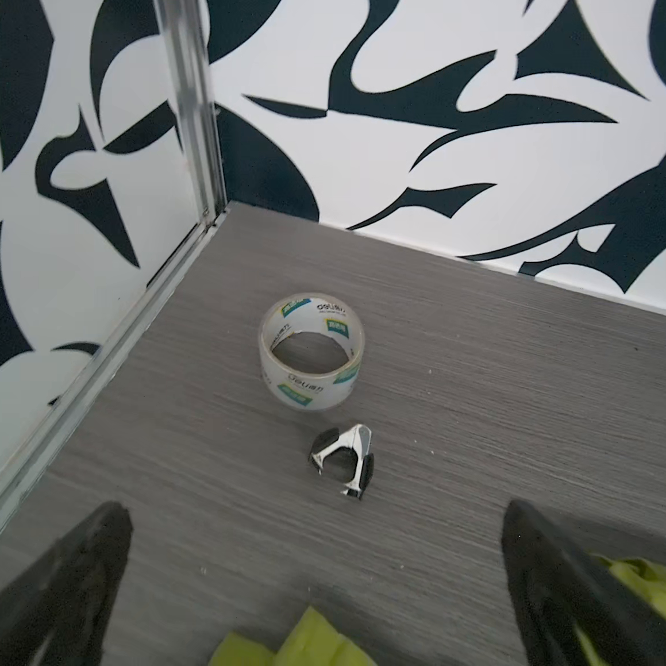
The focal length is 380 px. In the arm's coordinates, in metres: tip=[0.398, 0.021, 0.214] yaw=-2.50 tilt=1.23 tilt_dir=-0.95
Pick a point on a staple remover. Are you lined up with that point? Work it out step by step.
Staple remover: pixel (358, 441)
Where the gripper would land if lowered vertically: (291, 627)
Offset right in the image ≈ 0.051 m
Offset up in the image ≈ 0.109 m
Image right, in the arm's axes = (cos(yaw), sin(yaw)) = (cos(-2.50), sin(-2.50)) = (-0.801, -0.598)
Image up, in the arm's axes = (-sin(yaw), cos(yaw)) = (0.598, -0.801)
Move = offset right · image right + offset up · image up = 0.051 · (-0.801, -0.598) + 0.109 · (0.598, -0.801) = (0.024, -0.118) m
Target = tip + move = (0.398, 0.021) + (0.024, -0.118) = (0.422, -0.097) m
Length of the move = √(0.024² + (-0.118)²) = 0.120 m
Lined up (within 0.02 m)? 0.120 ≥ 0.02, so no
